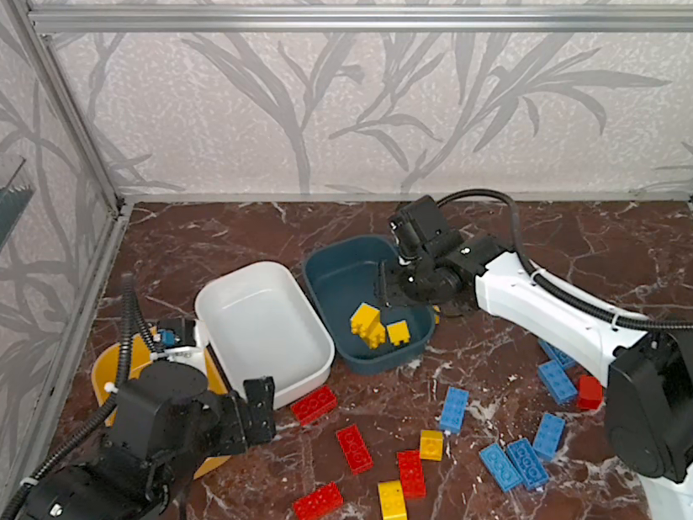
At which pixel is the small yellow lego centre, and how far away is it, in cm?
(431, 448), 89.6 cm
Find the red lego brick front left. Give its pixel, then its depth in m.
(325, 500), 0.844 m
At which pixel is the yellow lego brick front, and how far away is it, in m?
(392, 498), 0.845 m
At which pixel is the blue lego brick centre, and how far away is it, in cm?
(455, 410), 93.5 cm
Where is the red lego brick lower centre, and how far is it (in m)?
(413, 473), 0.863 m
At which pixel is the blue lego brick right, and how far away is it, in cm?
(547, 439), 90.3 cm
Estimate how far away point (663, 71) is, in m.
1.068
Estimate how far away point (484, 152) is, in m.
1.197
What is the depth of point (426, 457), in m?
0.891
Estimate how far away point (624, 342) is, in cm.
55.2
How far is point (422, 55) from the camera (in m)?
1.034
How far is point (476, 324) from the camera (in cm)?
105.1
